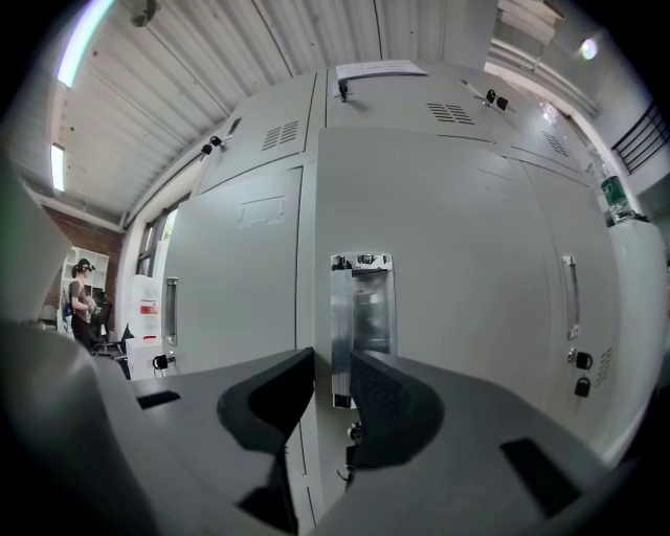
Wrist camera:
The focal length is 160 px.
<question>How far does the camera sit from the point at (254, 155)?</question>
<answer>That's 8.8 in.</answer>
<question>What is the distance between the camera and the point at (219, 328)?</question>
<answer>About 6.5 in.</answer>
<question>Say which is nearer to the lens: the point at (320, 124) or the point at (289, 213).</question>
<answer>That's the point at (289, 213).</answer>
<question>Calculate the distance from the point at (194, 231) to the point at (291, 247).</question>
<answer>About 7.5 in apart.</answer>
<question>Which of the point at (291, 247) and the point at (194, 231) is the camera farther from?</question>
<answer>The point at (194, 231) is deeper.</answer>
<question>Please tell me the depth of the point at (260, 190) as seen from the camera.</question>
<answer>The point at (260, 190) sits about 7.6 in away.</answer>
